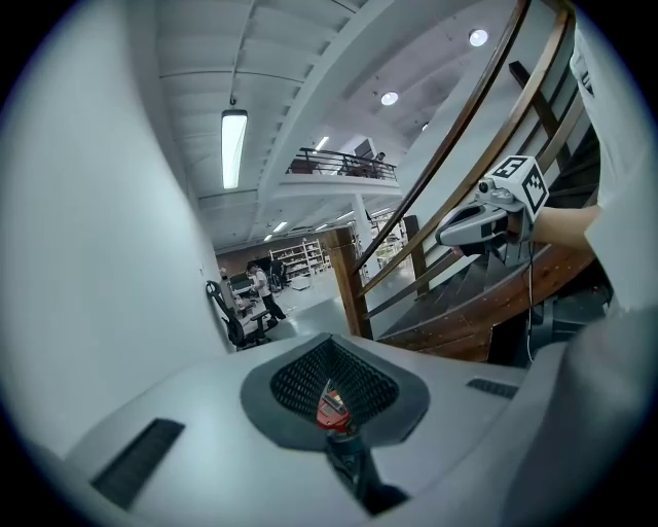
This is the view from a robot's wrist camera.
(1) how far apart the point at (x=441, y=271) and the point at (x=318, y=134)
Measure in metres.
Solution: roughly 5.19 m
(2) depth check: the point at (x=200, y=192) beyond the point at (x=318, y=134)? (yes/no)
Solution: no
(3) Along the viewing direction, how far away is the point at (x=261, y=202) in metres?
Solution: roughly 2.81 m
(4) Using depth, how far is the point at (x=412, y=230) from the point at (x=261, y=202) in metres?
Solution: roughly 2.74 m
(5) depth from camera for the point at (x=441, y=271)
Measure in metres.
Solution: roughly 0.69 m
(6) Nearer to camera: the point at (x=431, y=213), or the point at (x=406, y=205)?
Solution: the point at (x=406, y=205)
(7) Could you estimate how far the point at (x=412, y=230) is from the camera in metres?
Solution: roughly 2.04 m
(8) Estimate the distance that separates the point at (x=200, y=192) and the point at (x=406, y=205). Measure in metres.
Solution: roughly 2.90 m
